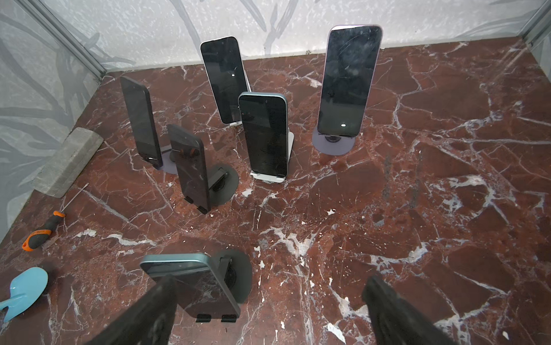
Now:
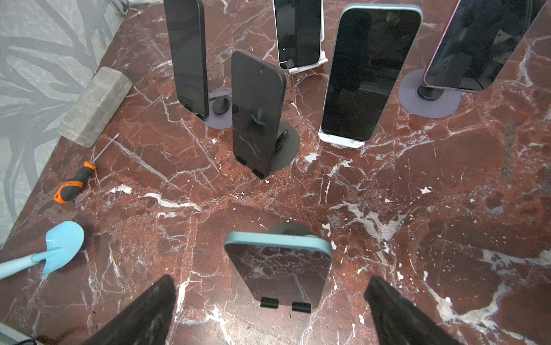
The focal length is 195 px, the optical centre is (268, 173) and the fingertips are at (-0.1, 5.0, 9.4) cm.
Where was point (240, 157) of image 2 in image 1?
[188, 197]
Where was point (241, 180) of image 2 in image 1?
[191, 216]
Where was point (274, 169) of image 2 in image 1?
[217, 204]
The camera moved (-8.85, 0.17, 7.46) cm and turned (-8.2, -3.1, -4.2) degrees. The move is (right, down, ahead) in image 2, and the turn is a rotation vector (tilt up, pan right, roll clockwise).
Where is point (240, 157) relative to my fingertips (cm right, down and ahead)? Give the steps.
Match in image 1: (188, 197)
Lens distortion: small
With the camera's turn undone = (188, 197) rotated by (8.2, 3.1, 4.2) degrees = (200, 163)
Parallax in x = 200 − 240 = -40 px
Pixels from centre = 200 − 268 = -68 px
Depth = (focal length × move right − pixels from centre × move ahead) ÷ parallax = (195 × (-8.85) − (-68) × 7.46) ÷ (-40) = (-1725.75 − (-507.28)) ÷ (-40) = -1218.47 ÷ (-40) = 30.5 cm
Right of the camera ≈ -4.3 cm
Down from the camera ≈ -2.3 cm
From the fingertips = (right, down, depth) − fingertips = (-4.3, -2.3, 30.5) − (-0.1, 5.0, 9.4) = (-4.2, -7.3, 21.1) cm
If I closed now, would that point be between the fingertips? no
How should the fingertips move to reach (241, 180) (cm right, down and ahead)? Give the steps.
Match in image 1: (191, 216)
Lens distortion: small
With the camera's turn undone = (191, 216) rotated by (8.2, 3.1, 4.2) degrees = (202, 182)
Parallax in x = 202 − 241 = -39 px
Pixels from centre = 202 − 268 = -66 px
Depth = (focal length × move right − pixels from centre × move ahead) ÷ parallax = (195 × (-8.85) − (-66) × 7.46) ÷ (-39) = (-1725.75 − (-492.36)) ÷ (-39) = -1233.39 ÷ (-39) = 31.6 cm
Right of the camera = (x − centre x) × depth ÷ focal length = (241 − 268) × 31.6 ÷ 195 = -4.4 cm
Down from the camera = (y − centre y) × depth ÷ focal length = (180 − 173) × 31.6 ÷ 195 = 1.1 cm
From the fingertips = (right, down, depth) − fingertips = (-4.4, 1.1, 31.6) − (-0.1, 5.0, 9.4) = (-4.3, -3.9, 22.2) cm
If I closed now, would that point be between the fingertips? no
